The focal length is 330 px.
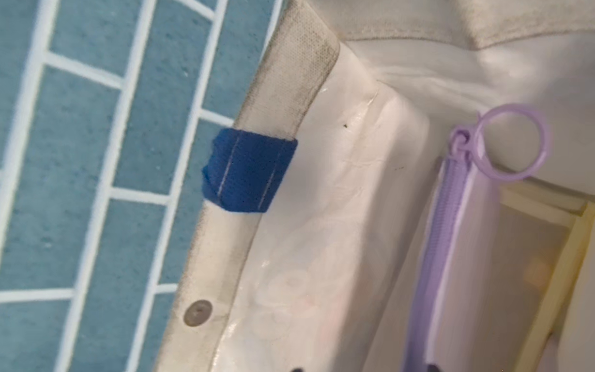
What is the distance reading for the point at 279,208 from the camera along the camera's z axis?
0.572ft

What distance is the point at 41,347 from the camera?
0.224 meters

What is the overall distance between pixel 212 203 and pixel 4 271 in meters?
0.132

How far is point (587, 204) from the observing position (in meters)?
0.196

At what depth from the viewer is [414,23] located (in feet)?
0.363

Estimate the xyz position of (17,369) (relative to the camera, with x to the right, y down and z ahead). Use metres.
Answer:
(-0.158, 0.099, 0.219)

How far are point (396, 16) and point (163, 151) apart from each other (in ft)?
0.594

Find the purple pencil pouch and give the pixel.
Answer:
(480, 274)

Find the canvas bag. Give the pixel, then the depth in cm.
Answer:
(391, 5), 10.8 cm

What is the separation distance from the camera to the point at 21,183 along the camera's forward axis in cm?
20.3

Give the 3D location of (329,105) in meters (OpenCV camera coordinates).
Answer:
(0.017, -0.037, 0.161)

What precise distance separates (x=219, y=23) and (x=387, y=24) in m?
0.159

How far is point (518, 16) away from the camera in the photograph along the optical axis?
0.087 meters

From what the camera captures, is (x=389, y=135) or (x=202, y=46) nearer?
(x=389, y=135)

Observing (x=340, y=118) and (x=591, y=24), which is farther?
(x=340, y=118)

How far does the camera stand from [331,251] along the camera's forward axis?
0.207 meters

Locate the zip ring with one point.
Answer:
[512, 139]

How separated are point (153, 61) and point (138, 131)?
0.042 m

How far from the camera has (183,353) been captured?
175mm

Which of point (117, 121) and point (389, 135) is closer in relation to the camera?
point (389, 135)
